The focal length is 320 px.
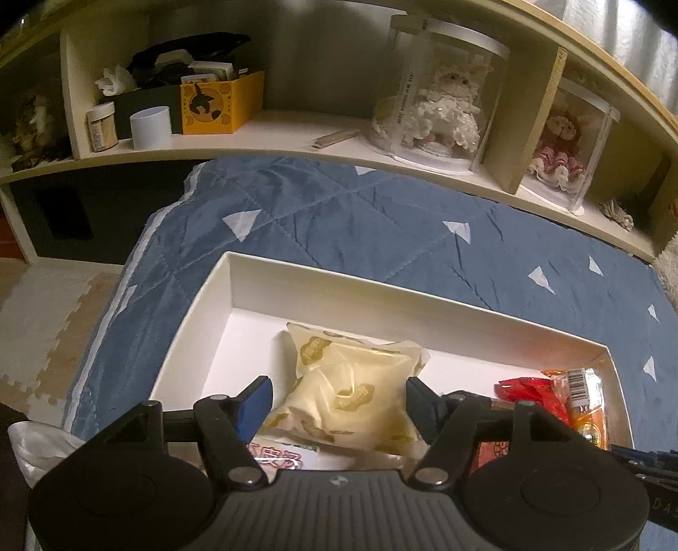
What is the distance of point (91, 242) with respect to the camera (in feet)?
1.60

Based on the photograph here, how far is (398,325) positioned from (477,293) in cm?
10.0

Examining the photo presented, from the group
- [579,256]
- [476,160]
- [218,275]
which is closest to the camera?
[218,275]

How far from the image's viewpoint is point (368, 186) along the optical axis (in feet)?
1.05

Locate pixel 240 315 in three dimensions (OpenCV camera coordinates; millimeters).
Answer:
(-63, 3, 198)

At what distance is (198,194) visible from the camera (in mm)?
288

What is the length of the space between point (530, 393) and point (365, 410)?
0.12 meters

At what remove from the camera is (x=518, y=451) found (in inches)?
2.48

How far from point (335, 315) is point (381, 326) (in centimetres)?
3.0

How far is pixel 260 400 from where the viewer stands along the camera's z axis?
12.2 centimetres

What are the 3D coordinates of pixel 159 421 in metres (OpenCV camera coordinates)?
(-0.053, 0.033, 0.080)

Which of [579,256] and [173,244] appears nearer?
[173,244]

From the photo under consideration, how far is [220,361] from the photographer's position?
0.18 m

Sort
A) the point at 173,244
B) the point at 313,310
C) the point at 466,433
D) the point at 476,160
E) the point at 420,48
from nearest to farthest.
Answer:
the point at 466,433 → the point at 313,310 → the point at 173,244 → the point at 420,48 → the point at 476,160

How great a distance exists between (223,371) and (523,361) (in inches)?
8.40

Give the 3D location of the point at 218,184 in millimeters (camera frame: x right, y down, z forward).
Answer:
(-125, -131, 295)

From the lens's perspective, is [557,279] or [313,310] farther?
[557,279]

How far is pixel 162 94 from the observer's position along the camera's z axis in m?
0.33

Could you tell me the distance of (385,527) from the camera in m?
0.05

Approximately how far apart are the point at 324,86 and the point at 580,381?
0.62 metres

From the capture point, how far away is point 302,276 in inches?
7.00

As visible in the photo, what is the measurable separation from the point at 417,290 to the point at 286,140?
0.970 feet
